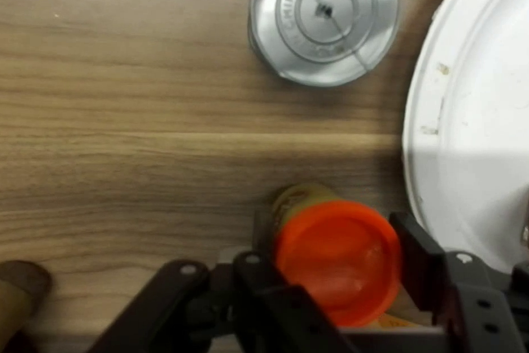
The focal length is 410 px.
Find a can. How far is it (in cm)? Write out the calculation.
Position in the image: (322, 15)
Opposite edges: (248, 30), (396, 30)
Span in pixels = 396 - 248 = 148 px
Physical span ≈ 4.4 cm
Distance from the camera = focal length × physical span / span in pixels = 410 × 4.4 / 148 = 12.2 cm
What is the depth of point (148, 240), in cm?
21.5
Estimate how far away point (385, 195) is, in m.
0.209
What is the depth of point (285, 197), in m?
0.190
